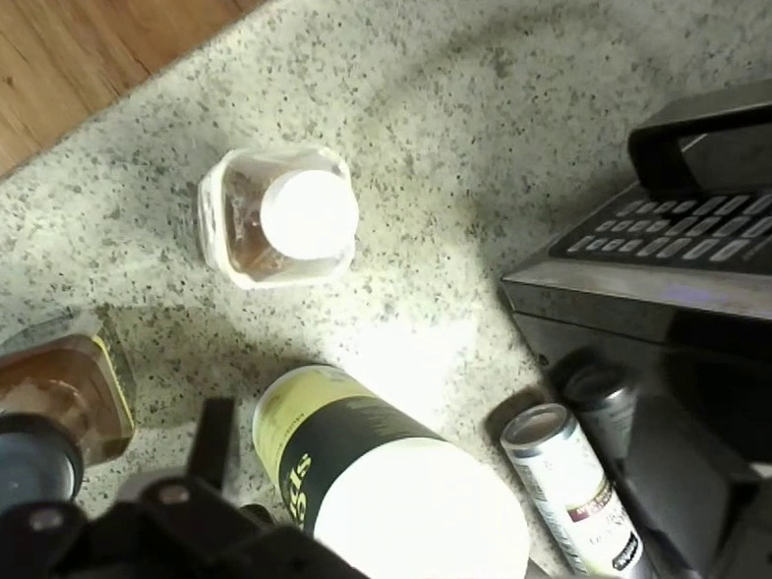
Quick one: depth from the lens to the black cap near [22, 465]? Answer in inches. 9.5 in.
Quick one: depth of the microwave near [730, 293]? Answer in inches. 11.7 in.
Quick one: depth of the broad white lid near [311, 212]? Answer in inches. 9.7 in.
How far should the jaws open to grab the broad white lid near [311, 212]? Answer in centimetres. 3.4 cm.
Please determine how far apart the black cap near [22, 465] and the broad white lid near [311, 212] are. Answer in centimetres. 12.9 cm.
